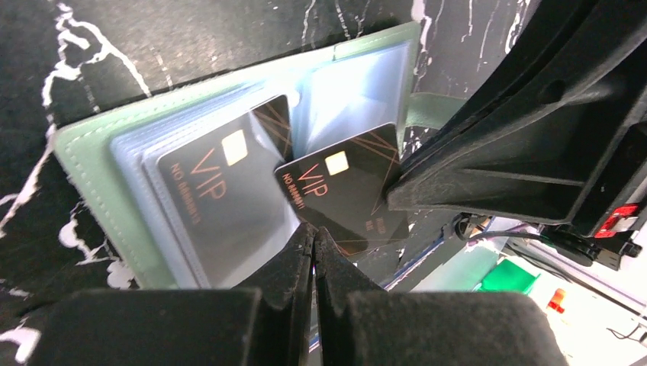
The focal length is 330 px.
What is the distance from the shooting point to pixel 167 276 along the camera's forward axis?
0.125m

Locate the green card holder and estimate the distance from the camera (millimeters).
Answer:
(85,176), 93 millimeters

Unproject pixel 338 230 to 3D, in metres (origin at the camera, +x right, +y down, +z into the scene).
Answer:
(0.011, 0.023, 0.170)

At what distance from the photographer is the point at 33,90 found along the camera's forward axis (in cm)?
8.2

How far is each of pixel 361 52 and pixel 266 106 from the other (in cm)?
5.3

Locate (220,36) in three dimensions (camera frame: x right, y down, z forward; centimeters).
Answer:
(-3.2, -4.9, 10.7)

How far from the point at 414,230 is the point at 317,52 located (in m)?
0.229

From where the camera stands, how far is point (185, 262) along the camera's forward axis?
0.399ft

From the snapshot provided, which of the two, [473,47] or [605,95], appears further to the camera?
[473,47]

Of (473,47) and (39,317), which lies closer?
(39,317)

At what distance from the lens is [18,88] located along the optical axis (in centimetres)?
8.0

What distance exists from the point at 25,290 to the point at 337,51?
137mm

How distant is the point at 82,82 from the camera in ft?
0.288

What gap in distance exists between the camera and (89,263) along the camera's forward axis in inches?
4.43

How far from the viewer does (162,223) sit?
0.108 meters

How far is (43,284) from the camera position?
10.5cm

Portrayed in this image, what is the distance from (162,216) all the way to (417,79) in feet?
0.522

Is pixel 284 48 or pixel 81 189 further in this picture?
pixel 284 48
